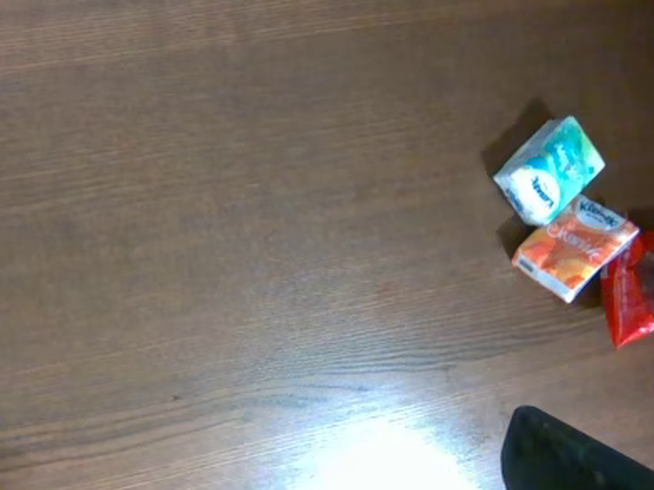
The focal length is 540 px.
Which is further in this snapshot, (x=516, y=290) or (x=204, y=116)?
(x=516, y=290)

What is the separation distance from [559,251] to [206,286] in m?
0.27

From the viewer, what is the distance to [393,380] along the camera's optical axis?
0.44m

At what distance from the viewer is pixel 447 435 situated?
452 millimetres

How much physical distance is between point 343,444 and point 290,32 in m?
0.32

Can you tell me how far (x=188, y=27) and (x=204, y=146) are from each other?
0.09 meters

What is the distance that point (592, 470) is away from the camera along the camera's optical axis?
0.261 ft

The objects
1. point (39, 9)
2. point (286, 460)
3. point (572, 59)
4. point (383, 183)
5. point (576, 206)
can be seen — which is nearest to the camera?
point (39, 9)

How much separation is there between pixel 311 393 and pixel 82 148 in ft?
0.81

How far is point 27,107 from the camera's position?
0.35 metres

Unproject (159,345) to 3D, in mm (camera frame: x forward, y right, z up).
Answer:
(375, -119, -72)

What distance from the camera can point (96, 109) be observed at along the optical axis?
36.1 cm

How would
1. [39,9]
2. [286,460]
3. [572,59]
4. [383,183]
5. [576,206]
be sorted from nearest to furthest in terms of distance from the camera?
[39,9] → [286,460] → [383,183] → [576,206] → [572,59]

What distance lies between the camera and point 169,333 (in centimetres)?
37.8

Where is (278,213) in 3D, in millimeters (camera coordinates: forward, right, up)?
(406, -37, 24)

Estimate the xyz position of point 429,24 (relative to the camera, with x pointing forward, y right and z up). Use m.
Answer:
(0.450, 0.080, 0.178)

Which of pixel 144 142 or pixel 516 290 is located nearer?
pixel 144 142

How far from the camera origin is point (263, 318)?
1.316 ft

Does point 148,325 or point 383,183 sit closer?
point 148,325

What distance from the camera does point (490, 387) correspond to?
1.528 feet

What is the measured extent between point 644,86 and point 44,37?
502 mm

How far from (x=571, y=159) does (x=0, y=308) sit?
43.5 cm

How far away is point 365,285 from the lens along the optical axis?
429mm
